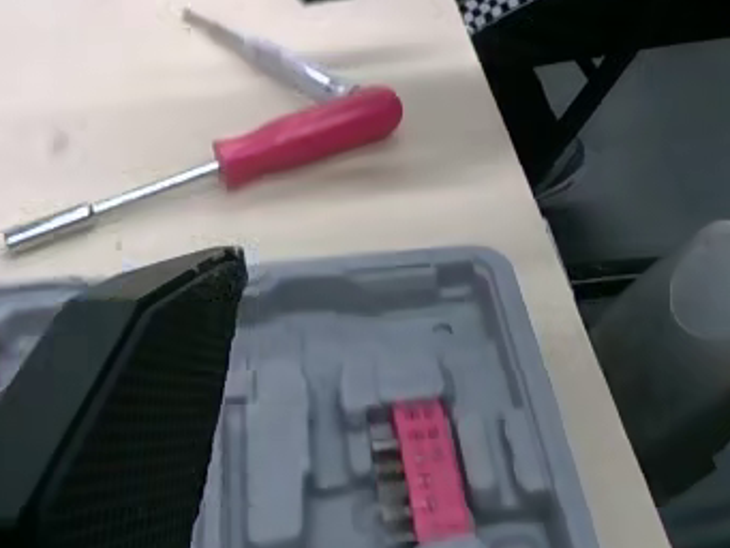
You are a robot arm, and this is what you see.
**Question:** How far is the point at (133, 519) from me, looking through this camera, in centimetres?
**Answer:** 7.4 cm.

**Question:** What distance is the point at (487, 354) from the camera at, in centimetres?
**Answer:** 29.5 cm.

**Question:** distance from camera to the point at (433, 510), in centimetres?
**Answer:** 25.1 cm.

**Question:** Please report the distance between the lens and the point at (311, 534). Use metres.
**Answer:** 0.253 m.

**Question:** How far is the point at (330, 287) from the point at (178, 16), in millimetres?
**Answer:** 226 mm.

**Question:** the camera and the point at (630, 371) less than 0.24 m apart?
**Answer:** Nope.

